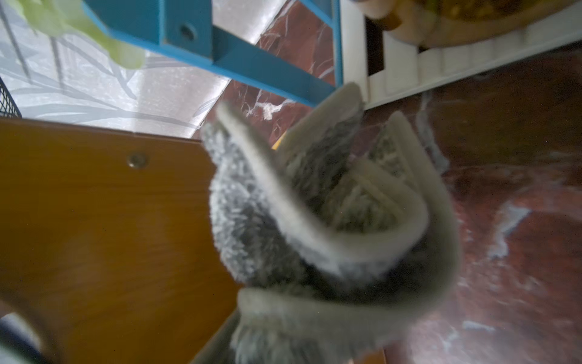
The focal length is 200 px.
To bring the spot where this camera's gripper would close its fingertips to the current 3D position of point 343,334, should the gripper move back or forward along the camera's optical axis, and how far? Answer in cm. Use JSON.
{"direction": "back", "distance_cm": 3.6}

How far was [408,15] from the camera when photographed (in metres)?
0.108

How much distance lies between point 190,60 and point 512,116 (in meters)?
0.167

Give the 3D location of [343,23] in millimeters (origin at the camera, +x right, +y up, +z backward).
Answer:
(47, 120, -164)

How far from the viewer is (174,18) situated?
84 mm

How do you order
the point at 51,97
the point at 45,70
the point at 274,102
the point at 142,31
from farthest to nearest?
the point at 51,97 > the point at 45,70 > the point at 274,102 > the point at 142,31

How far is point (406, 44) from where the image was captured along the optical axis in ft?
0.430

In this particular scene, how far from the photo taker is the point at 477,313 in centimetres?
12.0

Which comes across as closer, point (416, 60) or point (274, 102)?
point (416, 60)

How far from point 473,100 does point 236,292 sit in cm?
17.2

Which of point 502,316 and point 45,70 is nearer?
point 502,316

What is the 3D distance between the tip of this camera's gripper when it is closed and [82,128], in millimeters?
121

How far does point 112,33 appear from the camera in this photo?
7.7 cm

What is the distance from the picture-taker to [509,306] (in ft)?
0.363

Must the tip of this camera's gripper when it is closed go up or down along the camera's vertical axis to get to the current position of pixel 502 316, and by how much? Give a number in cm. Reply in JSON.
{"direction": "down", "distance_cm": 1.8}

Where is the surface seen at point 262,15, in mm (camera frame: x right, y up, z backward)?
(-30, 216, -282)

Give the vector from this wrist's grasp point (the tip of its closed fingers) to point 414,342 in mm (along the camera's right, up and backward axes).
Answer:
(92, -55, -50)

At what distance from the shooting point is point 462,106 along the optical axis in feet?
0.408

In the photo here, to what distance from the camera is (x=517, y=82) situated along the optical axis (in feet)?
0.353

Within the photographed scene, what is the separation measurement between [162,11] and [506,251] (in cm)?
19.9

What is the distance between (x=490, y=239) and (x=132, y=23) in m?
0.200

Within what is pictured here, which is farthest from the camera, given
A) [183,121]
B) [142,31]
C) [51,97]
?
[183,121]

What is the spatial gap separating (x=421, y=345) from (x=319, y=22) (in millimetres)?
273

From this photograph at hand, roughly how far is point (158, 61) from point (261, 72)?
329 millimetres

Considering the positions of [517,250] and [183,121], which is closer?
[517,250]

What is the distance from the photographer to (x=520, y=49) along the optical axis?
97 mm

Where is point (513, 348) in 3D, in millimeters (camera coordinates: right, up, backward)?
(123, -83, -110)
